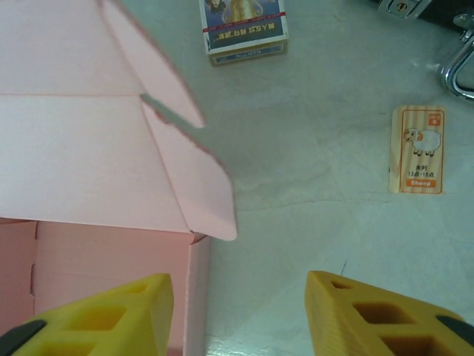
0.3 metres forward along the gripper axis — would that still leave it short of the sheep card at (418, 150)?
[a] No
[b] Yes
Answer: [a]
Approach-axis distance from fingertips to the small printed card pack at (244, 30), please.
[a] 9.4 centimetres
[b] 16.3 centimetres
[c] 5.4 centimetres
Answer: [b]
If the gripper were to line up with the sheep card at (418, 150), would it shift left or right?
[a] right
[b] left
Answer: [a]
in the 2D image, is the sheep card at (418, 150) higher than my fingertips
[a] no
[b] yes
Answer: [b]
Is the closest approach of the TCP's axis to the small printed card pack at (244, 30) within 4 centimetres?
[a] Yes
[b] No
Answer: [b]
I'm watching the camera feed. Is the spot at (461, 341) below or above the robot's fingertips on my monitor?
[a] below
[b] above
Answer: [a]
